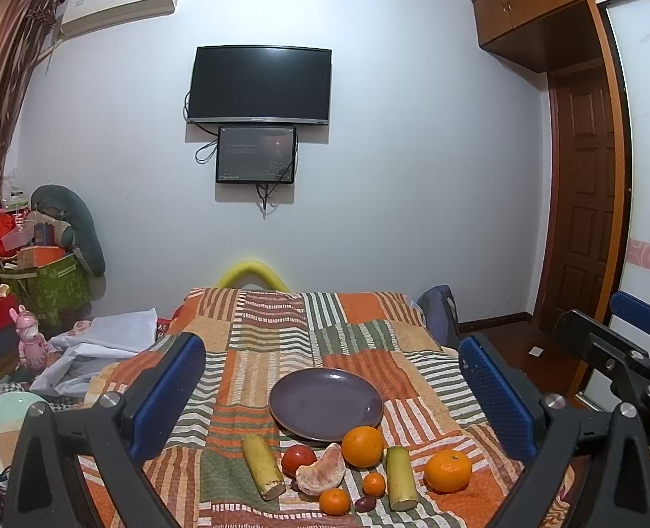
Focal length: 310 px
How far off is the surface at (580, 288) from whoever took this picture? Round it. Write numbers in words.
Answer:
One hundred fifty-three centimetres.
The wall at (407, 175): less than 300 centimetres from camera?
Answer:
Yep.
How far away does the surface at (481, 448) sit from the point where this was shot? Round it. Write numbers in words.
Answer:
Thirty-six centimetres.
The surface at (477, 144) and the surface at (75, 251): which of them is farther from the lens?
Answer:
The surface at (477, 144).
